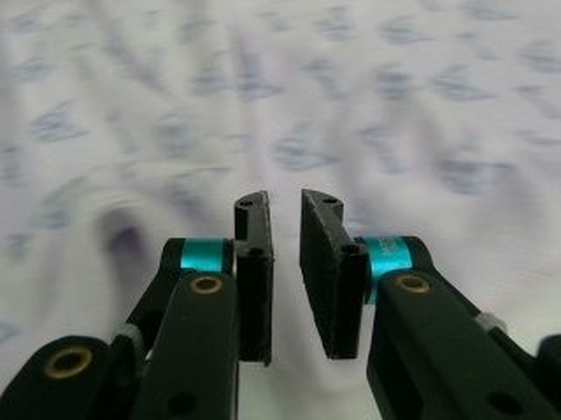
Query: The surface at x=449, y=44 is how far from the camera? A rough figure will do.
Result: Around 9 inches
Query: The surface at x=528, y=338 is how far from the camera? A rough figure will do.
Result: Around 6 inches
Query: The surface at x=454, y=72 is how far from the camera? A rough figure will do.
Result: Around 9 inches
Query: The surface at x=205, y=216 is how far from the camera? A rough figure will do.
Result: Around 7 inches
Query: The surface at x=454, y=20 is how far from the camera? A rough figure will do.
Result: Around 10 inches
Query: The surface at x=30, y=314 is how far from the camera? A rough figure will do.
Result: Around 5 inches
